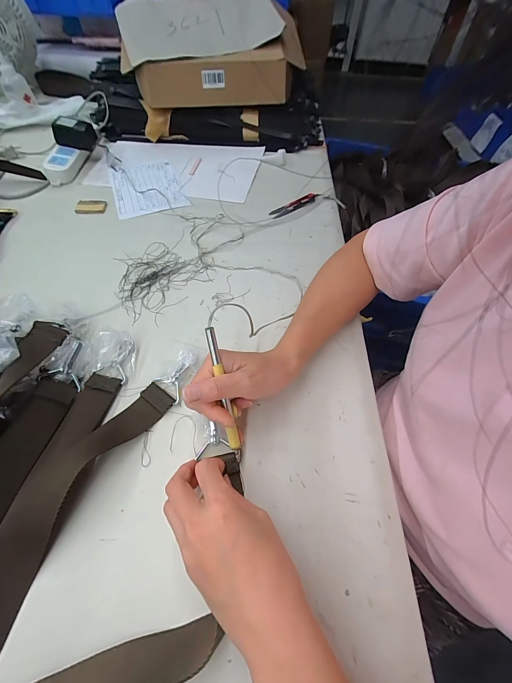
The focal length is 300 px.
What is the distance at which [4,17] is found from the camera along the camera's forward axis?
76.8cm

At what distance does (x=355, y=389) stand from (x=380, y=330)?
63.3 cm

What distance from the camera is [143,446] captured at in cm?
32.9

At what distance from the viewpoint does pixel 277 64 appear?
0.757m

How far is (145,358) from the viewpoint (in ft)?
1.291

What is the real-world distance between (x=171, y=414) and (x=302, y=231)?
405 mm

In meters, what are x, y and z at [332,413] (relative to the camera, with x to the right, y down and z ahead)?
(0.089, 0.084, 0.350)

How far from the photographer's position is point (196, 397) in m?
0.267

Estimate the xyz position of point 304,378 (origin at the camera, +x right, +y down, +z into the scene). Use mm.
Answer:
(61, 46, 374)

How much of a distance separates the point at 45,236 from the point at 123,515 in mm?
513

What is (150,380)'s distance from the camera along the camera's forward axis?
37.2 cm

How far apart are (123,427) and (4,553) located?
136mm

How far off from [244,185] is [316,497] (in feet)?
2.050

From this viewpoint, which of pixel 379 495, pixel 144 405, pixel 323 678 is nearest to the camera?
pixel 323 678

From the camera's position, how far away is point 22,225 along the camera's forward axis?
55.4cm

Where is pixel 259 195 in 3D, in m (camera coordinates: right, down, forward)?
(0.006, -0.312, 0.640)

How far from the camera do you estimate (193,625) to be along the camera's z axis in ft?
0.798

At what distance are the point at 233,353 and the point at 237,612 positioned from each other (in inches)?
7.88

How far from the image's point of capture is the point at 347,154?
1.178m

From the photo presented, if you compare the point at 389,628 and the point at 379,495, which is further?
the point at 379,495

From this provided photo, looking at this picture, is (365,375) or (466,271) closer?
(466,271)

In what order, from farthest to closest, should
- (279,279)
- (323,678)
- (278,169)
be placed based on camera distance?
(278,169), (279,279), (323,678)

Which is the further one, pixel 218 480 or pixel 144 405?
pixel 144 405
